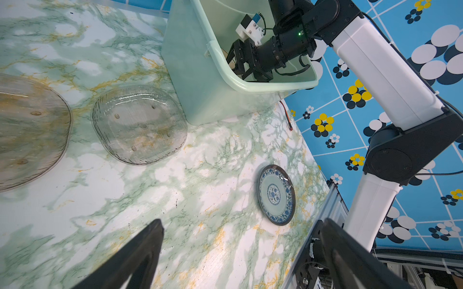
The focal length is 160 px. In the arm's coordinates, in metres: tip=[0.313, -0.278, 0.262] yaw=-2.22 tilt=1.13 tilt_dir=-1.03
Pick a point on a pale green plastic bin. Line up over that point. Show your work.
Pale green plastic bin: at (216, 96)
Spot straight below the gripper: (146, 233)
Gap right in the image ≈ 0.033 m
Gap up in the image ≈ 0.192 m
Image right, in the arm's axes = (cos(yaw), sin(yaw)) = (cos(-2.22), sin(-2.22)) = (-0.605, -0.797)
Image up, in the arm's axes = (-sin(yaw), cos(yaw)) = (0.797, -0.605)
Move = gap right × image right + gap up × image up = 0.033 × (-0.605, -0.797) + 0.192 × (0.797, -0.605) = (0.133, -0.142) m
Target = tip + move = (0.313, -0.278) + (0.133, -0.142) = (0.446, -0.420) m
Distance to move = √(0.133² + (-0.142)²) = 0.195 m
Lined up already (within 0.02 m)? 0.195 ≥ 0.02, so no
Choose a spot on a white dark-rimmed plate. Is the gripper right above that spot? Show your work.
White dark-rimmed plate: at (275, 190)
Spot straight below the gripper: (146, 233)
Gap right in the image ≈ 0.326 m
Gap up in the image ≈ 0.107 m
Image right, in the arm's axes = (cos(yaw), sin(yaw)) = (cos(-2.22), sin(-2.22)) = (-0.605, -0.797)
Image up, in the arm's axes = (-sin(yaw), cos(yaw)) = (0.797, -0.605)
Move = gap right × image right + gap up × image up = 0.326 × (-0.605, -0.797) + 0.107 × (0.797, -0.605) = (-0.112, -0.325) m
Target = tip + move = (0.313, -0.278) + (-0.112, -0.325) = (0.201, -0.603) m
Distance to move = √((-0.112)² + (-0.325)²) = 0.344 m
Lined up (within 0.02 m)? 0.344 ≥ 0.02, so no
